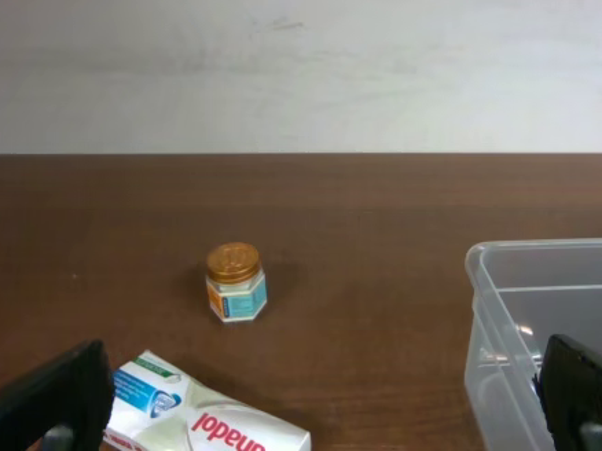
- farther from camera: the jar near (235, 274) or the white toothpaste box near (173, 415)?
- the jar
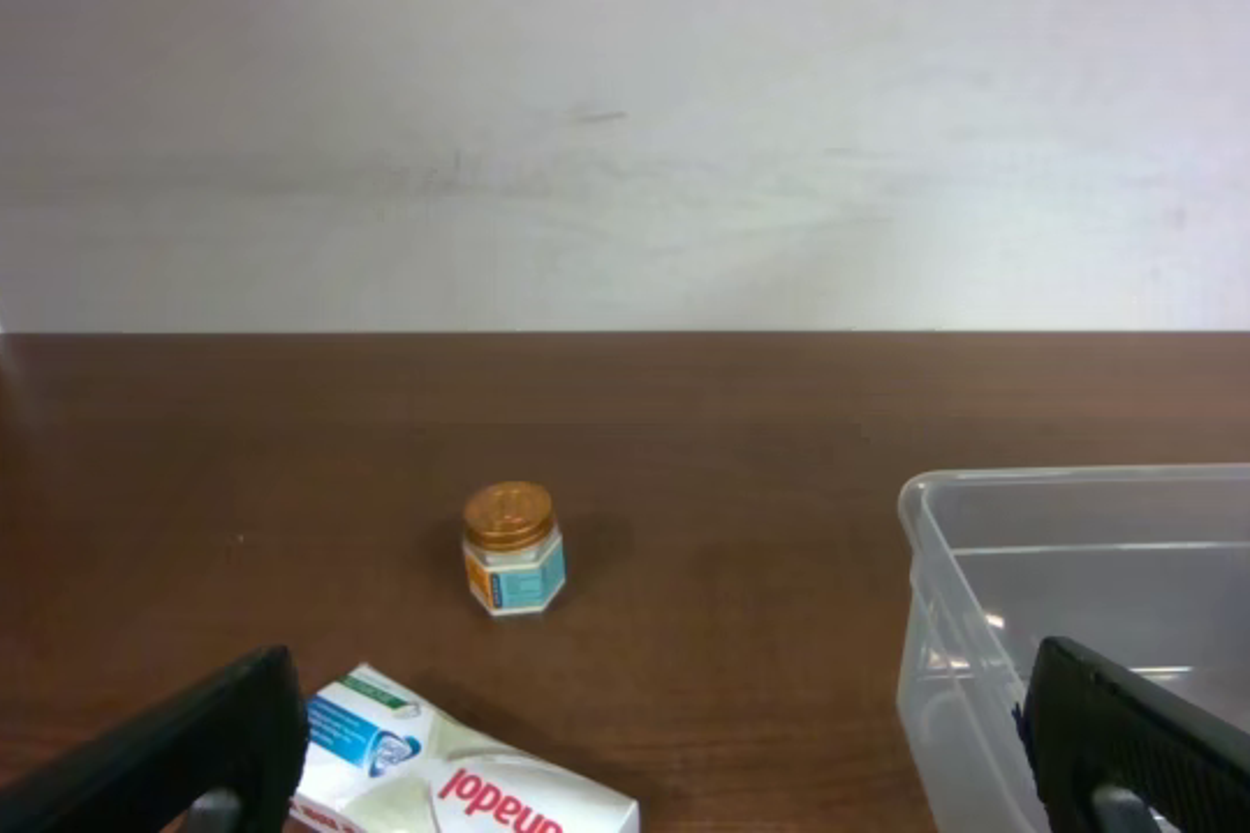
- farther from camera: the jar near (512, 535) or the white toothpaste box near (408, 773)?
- the jar
